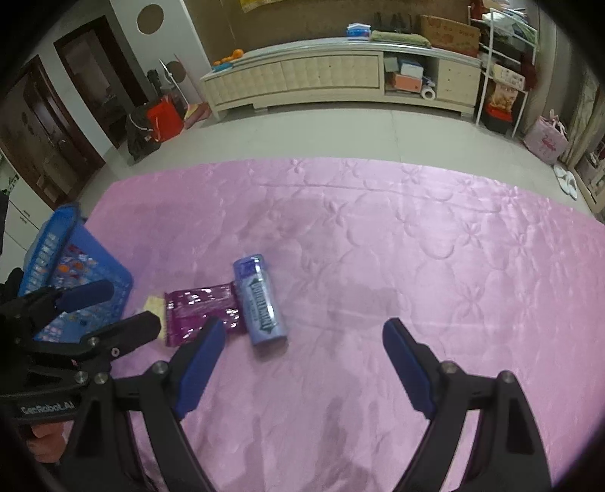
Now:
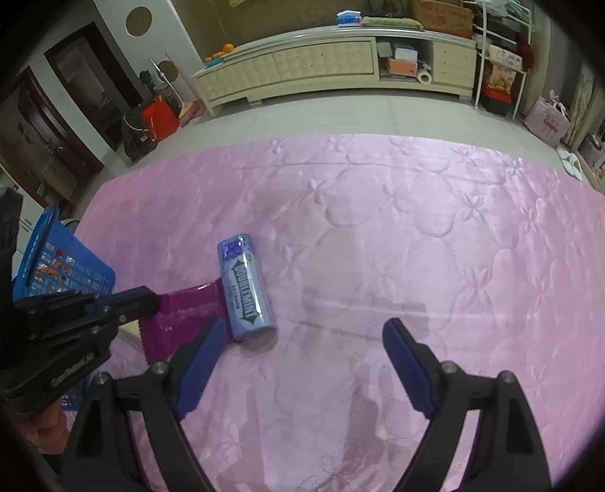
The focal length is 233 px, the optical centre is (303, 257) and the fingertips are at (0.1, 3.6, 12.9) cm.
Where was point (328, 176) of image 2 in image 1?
[347, 199]
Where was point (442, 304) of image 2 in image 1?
[442, 315]
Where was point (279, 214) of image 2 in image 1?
[304, 232]
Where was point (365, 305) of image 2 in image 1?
[378, 317]
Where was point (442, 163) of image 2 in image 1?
[446, 192]
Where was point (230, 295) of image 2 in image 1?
[249, 308]
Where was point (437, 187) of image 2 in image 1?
[441, 214]
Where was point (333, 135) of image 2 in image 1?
[350, 159]
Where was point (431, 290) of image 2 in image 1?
[434, 303]
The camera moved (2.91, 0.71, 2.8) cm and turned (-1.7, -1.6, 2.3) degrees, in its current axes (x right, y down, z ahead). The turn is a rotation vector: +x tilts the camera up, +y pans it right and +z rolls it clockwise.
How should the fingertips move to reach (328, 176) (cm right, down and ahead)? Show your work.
In image 1: (347, 199)
Lens distortion: small
Corrected for the turn = (347, 199) rotated by (1.7, 1.6, -2.3) degrees = (352, 189)
Parallax in x = 352 - 328 = 24 px
Pixels from centre = 352 - 303 = 49 px
Depth = (focal length × move right - pixels from centre × move ahead) / parallax = (233 × 2.91 - 49 × 2.8) / 24 = (678.03 - 137.2) / 24 = 540.83 / 24 = 22.5 cm
Right of the camera ≈ 2.5 cm
Down from the camera ≈ -8.2 cm
Offset = (right, down, depth) - fingertips = (2.5, -8.2, 22.5) - (0.1, 3.6, 12.9) = (2.4, -11.8, 9.6) cm
Between the fingers? no
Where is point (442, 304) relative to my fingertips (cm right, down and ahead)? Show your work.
In image 1: (442, 315)
Lens distortion: too large to triangulate
Estimated depth ≈ 14.6 cm
Right of the camera ≈ 10.2 cm
Down from the camera ≈ 3.5 cm
Offset = (right, down, depth) - fingertips = (10.2, 3.5, 14.6) - (0.1, 3.6, 12.9) = (10.1, -0.1, 1.7) cm
Between the fingers? no
